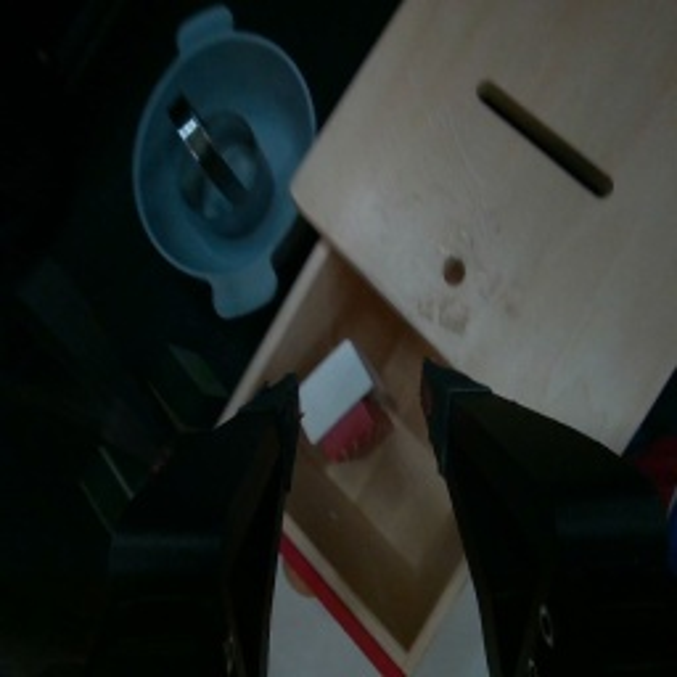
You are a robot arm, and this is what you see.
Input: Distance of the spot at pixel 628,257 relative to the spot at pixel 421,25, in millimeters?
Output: 110
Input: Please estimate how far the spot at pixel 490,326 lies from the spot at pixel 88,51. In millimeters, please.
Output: 366
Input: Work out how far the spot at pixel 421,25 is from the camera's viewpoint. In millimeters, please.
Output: 180
